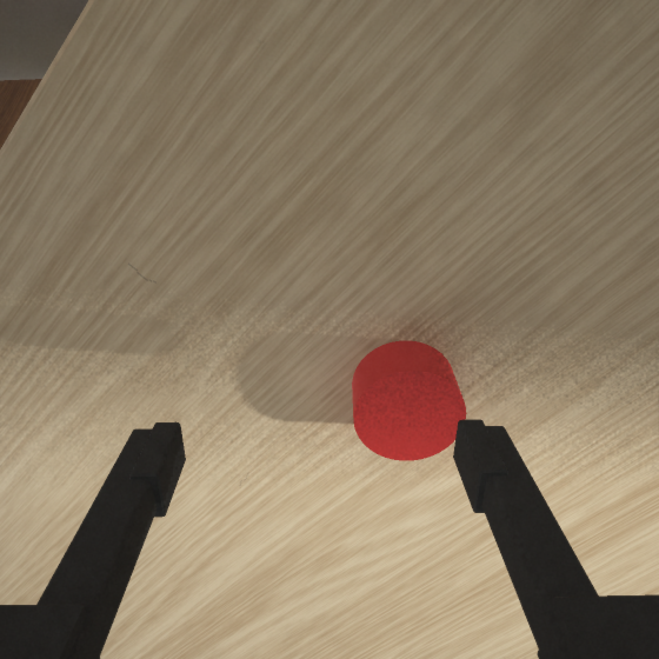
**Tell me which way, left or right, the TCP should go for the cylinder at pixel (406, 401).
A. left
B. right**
B. right

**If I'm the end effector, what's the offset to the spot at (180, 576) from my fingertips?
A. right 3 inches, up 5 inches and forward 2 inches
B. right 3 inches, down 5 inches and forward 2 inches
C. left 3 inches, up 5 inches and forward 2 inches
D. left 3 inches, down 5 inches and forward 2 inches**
D. left 3 inches, down 5 inches and forward 2 inches

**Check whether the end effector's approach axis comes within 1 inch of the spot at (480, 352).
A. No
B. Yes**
A. No

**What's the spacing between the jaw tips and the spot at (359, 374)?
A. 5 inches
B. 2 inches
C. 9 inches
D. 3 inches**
B. 2 inches

